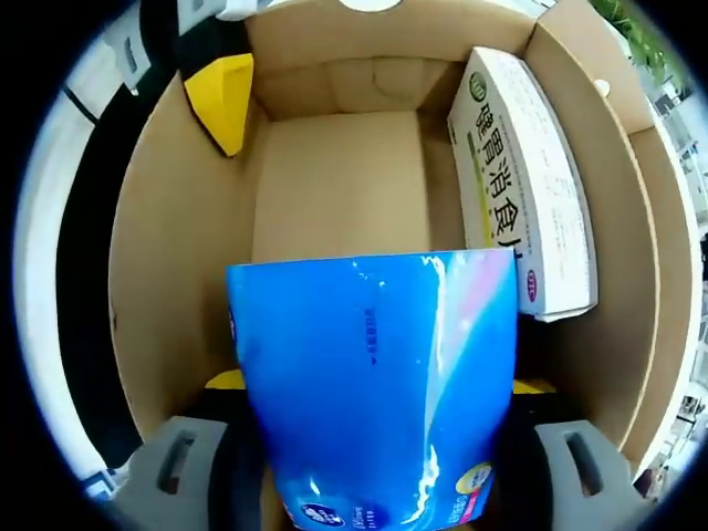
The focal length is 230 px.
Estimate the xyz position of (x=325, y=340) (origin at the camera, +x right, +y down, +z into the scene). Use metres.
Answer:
(-0.012, 0.019, 0.061)

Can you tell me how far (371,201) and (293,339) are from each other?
8.3 cm

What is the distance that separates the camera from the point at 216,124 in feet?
0.214

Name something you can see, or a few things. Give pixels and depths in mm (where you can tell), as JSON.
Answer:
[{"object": "box wall", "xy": [166, 243]}, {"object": "bare cardboard floor", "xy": [337, 184], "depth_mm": 121}, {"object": "white medicine carton", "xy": [526, 189], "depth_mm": 57}, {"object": "blue tissue pack", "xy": [370, 387], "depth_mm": 60}]

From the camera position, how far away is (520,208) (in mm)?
62

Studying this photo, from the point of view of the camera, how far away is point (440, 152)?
4.78 inches

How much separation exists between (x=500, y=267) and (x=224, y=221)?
0.114 metres

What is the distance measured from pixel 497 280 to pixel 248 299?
0.075 meters

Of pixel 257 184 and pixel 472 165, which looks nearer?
pixel 472 165

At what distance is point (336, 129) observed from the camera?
12.3 centimetres

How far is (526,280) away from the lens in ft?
0.200

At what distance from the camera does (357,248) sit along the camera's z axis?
118 millimetres

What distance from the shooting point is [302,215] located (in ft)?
0.392

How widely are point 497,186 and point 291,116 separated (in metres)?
0.127

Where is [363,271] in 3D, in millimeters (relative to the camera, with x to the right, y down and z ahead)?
(-2, 0, 62)

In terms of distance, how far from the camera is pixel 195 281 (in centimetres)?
7.4

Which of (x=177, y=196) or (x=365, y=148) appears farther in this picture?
(x=365, y=148)
